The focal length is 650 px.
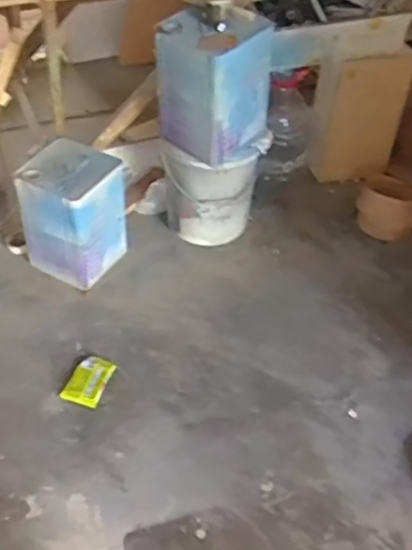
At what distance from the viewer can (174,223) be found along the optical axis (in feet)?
6.872

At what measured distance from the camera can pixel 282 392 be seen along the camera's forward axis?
171.9cm

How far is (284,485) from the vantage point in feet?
5.012

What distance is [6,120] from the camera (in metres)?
2.394

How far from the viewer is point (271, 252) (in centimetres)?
206.9

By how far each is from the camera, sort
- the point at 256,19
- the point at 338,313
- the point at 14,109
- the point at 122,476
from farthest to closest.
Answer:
the point at 14,109 → the point at 338,313 → the point at 256,19 → the point at 122,476

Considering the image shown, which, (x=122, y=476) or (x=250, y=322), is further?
(x=250, y=322)

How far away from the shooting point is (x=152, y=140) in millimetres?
2307

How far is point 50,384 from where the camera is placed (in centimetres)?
168.9

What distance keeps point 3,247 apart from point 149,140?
659 millimetres

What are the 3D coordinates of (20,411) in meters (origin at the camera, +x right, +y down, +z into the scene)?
(-0.464, 0.341, 1.621)

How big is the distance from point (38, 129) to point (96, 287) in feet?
2.728

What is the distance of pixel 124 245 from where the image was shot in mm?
2028

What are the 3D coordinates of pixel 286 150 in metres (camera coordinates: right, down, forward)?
(0.257, -0.399, 2.106)

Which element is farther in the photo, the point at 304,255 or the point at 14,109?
the point at 14,109

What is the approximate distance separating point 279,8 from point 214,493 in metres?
1.323

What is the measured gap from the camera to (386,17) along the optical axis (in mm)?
1878

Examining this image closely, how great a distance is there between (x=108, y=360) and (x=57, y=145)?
0.646m

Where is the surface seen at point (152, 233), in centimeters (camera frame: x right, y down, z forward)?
(-17.4, -13.6, 211.2)

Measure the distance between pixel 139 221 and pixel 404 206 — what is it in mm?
839

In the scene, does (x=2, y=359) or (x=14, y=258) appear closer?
(x=2, y=359)

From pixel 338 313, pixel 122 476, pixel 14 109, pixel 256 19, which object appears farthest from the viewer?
pixel 14 109

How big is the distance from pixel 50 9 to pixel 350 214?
120.3cm
